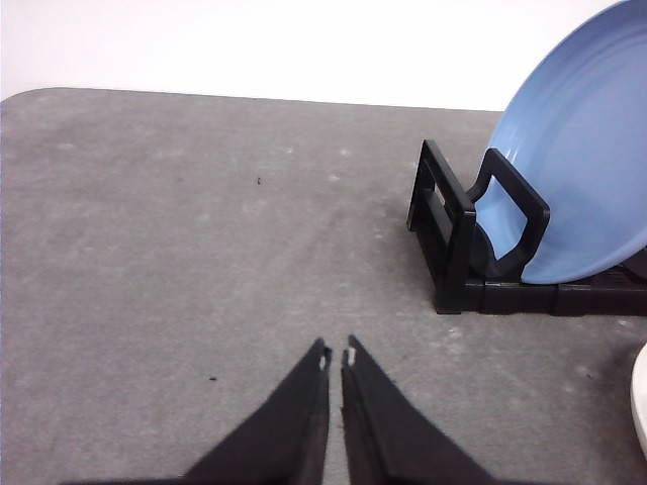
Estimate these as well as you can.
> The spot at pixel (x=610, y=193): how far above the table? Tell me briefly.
Relative to the table, the height of the spot at pixel (x=610, y=193) is 8.3 cm.
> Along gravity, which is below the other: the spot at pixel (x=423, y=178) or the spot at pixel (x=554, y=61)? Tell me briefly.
The one that's lower is the spot at pixel (x=423, y=178).
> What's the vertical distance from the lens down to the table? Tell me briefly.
The camera is 20.5 cm above the table.
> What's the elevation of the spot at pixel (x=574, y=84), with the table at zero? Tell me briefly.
Relative to the table, the height of the spot at pixel (x=574, y=84) is 12.6 cm.
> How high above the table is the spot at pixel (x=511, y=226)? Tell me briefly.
The spot at pixel (x=511, y=226) is 3.1 cm above the table.
